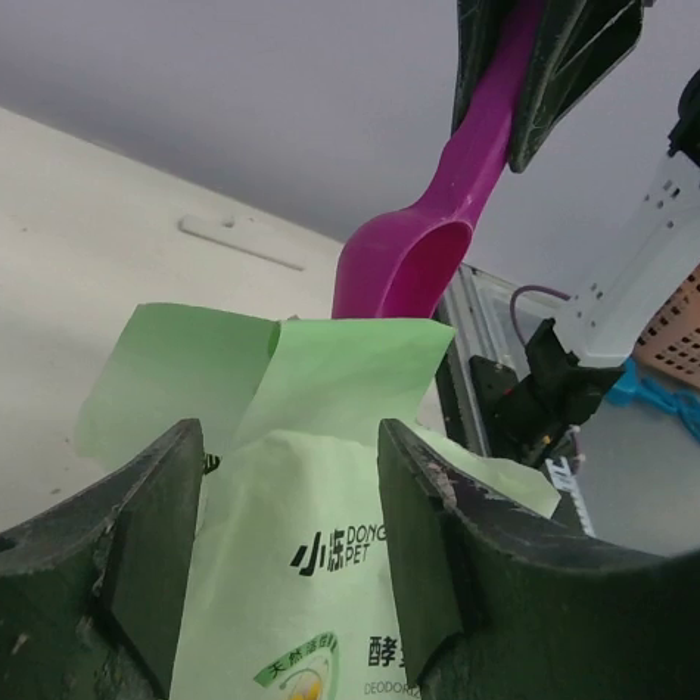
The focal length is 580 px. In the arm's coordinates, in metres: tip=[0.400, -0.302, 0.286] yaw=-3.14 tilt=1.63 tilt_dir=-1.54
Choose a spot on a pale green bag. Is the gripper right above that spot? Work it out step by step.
Pale green bag: at (289, 618)
Going straight down, the gripper lands at: (243, 490)
Offset right in the picture ≈ 0.025 m
Offset up in the picture ≈ -0.027 m
Picture right, in the arm's axes = (cos(yaw), sin(yaw)) = (cos(-3.14), sin(-3.14)) = (-1.000, -0.002)
Picture up, in the arm's axes = (-sin(yaw), cos(yaw)) = (0.002, -1.000)
Move = offset right × picture right + offset up × picture up = 0.025 × (-1.000, -0.002) + (-0.027) × (0.002, -1.000) = (-0.025, 0.027) m
New position = tip + move = (0.400, -0.302) + (-0.025, 0.027) = (0.375, -0.275) m
Length of the move = √((-0.025)² + 0.027²) = 0.037 m
Lined up (within 0.02 m)? 0.037 ≥ 0.02, so no
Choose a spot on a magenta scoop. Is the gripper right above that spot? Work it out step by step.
Magenta scoop: at (397, 266)
Going straight down, the gripper lands at: (243, 490)
Offset right in the picture ≈ 0.049 m
Offset up in the picture ≈ 0.096 m
Picture right, in the arm's axes = (cos(yaw), sin(yaw)) = (cos(-3.14), sin(-3.14)) = (-1.000, -0.002)
Picture up, in the arm's axes = (-sin(yaw), cos(yaw)) = (0.002, -1.000)
Move = offset right × picture right + offset up × picture up = 0.049 × (-1.000, -0.002) + 0.096 × (0.002, -1.000) = (-0.049, -0.096) m
New position = tip + move = (0.400, -0.302) + (-0.049, -0.096) = (0.351, -0.398) m
Length of the move = √((-0.049)² + (-0.096)²) = 0.108 m
Lined up (within 0.02 m)? 0.108 ≥ 0.02, so no
